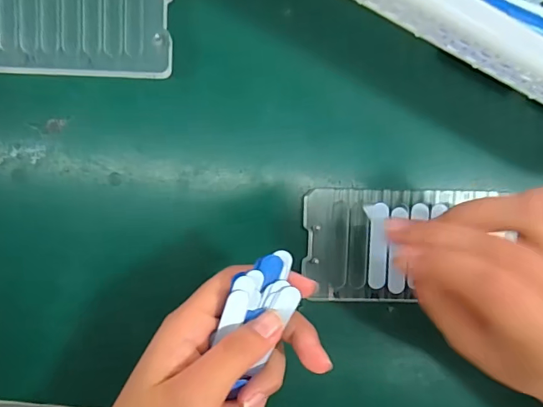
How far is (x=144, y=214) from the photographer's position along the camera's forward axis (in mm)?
265

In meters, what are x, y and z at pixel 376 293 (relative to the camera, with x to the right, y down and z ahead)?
(0.063, 0.056, 0.267)

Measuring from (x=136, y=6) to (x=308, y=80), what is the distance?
10.7cm

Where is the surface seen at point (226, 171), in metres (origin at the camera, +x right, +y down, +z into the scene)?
(-0.029, -0.019, 0.272)

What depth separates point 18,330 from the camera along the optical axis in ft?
0.849

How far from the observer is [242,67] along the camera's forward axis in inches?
10.68

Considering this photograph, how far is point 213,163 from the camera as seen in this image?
27.1 cm

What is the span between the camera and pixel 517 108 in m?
0.287

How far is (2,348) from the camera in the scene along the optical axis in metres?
0.258

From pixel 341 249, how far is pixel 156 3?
178 millimetres

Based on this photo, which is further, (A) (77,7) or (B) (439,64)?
(B) (439,64)

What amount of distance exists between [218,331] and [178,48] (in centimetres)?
17.0

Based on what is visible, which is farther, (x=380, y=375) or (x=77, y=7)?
(x=380, y=375)

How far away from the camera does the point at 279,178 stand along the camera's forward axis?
10.84 inches

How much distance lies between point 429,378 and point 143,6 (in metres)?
0.283

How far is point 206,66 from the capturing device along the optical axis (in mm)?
269

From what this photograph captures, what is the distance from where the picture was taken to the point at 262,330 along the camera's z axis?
193 mm

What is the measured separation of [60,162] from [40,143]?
0.054 feet

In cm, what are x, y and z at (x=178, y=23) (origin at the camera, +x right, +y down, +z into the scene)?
(-5.6, -10.5, 26.8)

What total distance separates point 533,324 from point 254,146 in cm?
17.1
